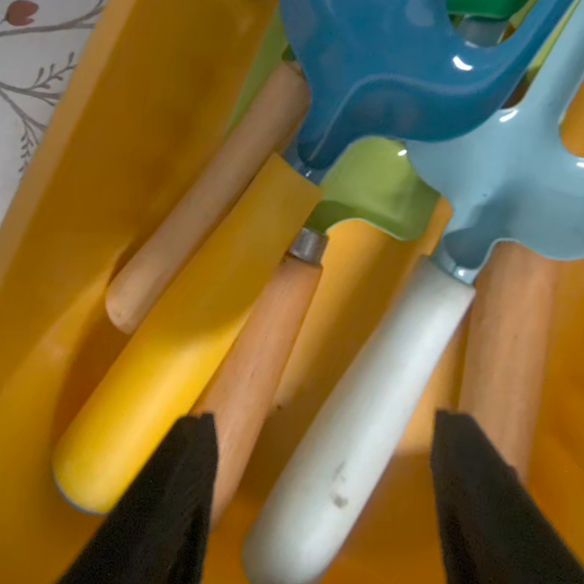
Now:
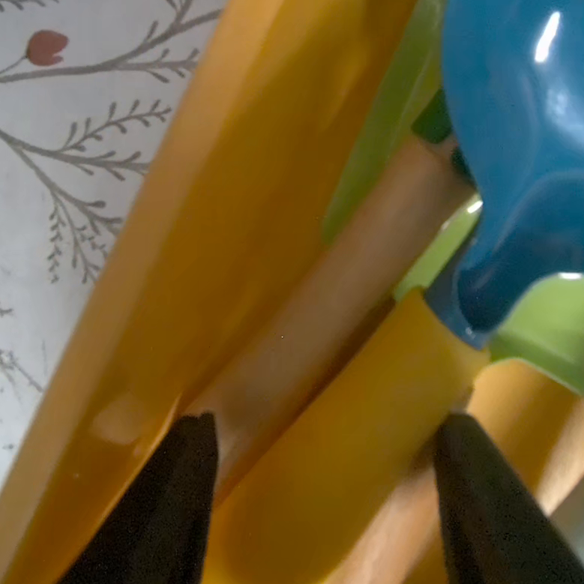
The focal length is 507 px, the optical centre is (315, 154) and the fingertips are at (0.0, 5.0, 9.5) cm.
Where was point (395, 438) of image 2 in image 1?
[268, 245]
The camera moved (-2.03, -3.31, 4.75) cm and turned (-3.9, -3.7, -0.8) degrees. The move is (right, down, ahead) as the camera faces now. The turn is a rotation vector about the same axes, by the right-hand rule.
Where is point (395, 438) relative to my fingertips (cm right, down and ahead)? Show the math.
In image 1: (268, 245)
Lens distortion: small
Without the rotation = (268, 245) rotated by (3.9, 3.7, 0.8) degrees = (300, 209)
Shift in y = 209 − 438 = -229 px
Pixels from centre = 209 − 154 = 55 px
Depth = (focal length × move down − pixels from centre × move ahead) ÷ shift = (507 × (-3.31) − 55 × 4.75) ÷ (-229) = (-1678.17 − 261.25) ÷ (-229) = -1939.42 ÷ (-229) = 8.5 cm
Right of the camera ≈ 1.3 cm
Down from the camera ≈ 4.5 cm
Offset = (right, down, depth) − fingertips = (1.3, 4.5, 8.5) − (0.0, 5.0, 9.5) = (1.3, -0.5, -1.0) cm
If I closed now, would that point be between the fingertips? yes
